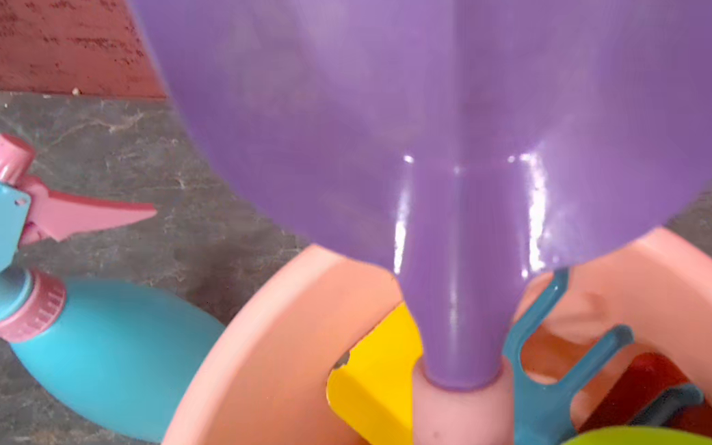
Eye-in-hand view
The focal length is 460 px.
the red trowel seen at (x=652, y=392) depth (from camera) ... 17.3cm
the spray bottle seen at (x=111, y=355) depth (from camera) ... 27.9cm
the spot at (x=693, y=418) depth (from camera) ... 15.7cm
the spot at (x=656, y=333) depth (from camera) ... 16.3cm
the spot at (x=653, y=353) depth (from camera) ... 17.3cm
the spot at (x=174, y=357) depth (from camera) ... 30.5cm
